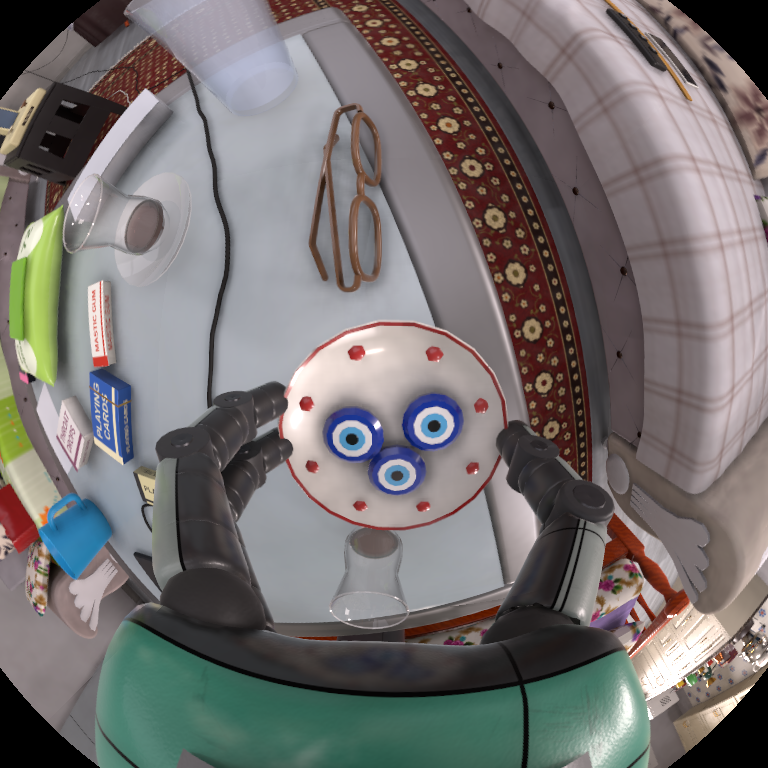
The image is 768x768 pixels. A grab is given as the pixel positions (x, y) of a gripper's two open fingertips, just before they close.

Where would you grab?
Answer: [[304, 202], [395, 197]]

